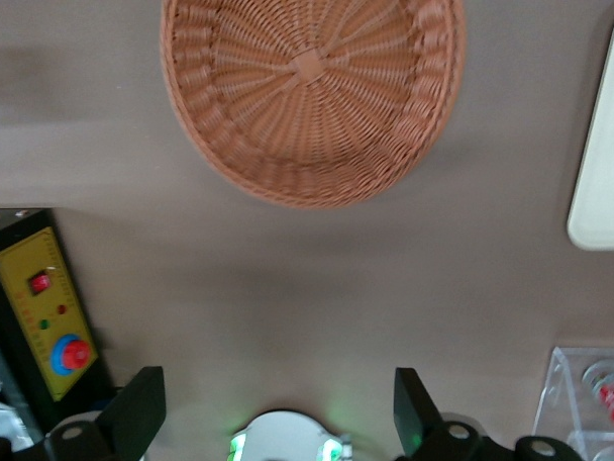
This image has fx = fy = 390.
The fingertips will meet the empty basket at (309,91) after a gripper-frame move of 1.1cm to the right, 17.6cm up and 29.5cm forward.
